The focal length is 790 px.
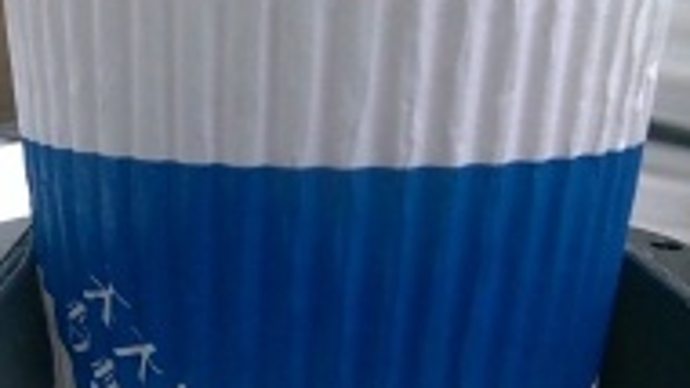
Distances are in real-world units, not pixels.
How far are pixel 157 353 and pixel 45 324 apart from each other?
0.03 meters

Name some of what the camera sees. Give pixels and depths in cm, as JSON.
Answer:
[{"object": "cup", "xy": [325, 103], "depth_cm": 6.1}]

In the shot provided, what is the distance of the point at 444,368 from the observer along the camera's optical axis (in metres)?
0.07

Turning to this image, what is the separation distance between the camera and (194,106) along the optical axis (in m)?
0.06

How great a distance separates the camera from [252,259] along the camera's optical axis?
65mm

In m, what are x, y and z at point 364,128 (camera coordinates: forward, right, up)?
(0.062, 0.001, 0.005)

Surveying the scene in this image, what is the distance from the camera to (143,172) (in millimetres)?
65

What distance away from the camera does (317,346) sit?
67 mm

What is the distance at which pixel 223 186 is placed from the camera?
63mm

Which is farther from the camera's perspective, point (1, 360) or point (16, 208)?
point (16, 208)

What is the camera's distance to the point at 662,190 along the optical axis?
237mm

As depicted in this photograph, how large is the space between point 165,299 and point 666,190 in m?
0.20

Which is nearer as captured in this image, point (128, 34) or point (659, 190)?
point (128, 34)

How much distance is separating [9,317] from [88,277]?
0.54 inches

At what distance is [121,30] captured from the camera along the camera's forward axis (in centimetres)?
6.4

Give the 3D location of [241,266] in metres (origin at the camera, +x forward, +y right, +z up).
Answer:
(0.065, -0.009, -0.006)

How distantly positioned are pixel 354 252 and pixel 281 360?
1.2 cm

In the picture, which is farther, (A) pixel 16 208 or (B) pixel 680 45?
(A) pixel 16 208
